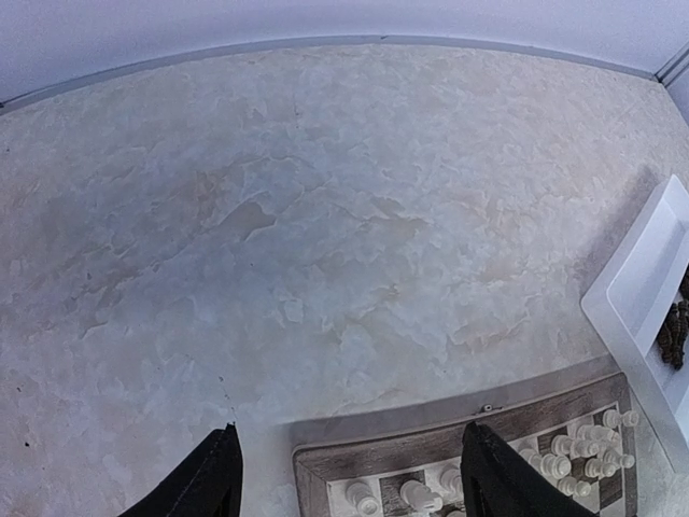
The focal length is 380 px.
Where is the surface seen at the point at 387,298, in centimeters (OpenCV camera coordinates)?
(3.1, 2.9, 28.0)

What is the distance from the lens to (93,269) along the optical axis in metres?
0.25

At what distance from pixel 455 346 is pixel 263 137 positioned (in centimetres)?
23.3

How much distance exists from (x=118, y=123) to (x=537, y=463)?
1.443 feet

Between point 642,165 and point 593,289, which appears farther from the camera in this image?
point 642,165

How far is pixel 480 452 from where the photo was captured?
7.9cm

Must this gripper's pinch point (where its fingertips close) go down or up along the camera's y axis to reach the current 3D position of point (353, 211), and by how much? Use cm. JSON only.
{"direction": "up", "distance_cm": 8.8}

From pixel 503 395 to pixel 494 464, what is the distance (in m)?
0.23

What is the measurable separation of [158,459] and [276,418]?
0.298ft

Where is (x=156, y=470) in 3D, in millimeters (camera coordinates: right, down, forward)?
(-131, 146, 214)

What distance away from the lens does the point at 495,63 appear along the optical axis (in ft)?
1.31

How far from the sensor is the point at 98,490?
0.20 metres

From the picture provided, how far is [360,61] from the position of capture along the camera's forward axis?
0.36m

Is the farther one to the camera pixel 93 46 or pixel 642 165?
pixel 642 165

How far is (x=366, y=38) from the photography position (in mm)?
392

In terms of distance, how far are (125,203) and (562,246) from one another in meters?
0.39

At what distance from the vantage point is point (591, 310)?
0.29 metres

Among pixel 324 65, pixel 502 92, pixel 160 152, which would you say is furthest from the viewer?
pixel 502 92

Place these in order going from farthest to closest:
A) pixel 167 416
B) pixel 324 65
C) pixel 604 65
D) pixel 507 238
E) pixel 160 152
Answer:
pixel 604 65 → pixel 324 65 → pixel 507 238 → pixel 160 152 → pixel 167 416

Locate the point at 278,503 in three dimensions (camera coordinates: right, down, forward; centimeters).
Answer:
(-4.6, 16.6, 22.0)

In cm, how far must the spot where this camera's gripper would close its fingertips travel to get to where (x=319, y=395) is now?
16.3

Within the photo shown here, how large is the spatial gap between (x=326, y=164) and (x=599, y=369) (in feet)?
1.02

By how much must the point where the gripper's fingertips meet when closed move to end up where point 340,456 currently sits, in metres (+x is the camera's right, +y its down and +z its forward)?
(-0.004, 0.072, 0.121)

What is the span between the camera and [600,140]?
1.281 feet

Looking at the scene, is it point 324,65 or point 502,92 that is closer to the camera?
point 324,65

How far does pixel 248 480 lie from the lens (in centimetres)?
22.3

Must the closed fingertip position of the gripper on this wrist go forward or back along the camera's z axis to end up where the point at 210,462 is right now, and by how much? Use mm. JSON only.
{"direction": "back", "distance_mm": 21}
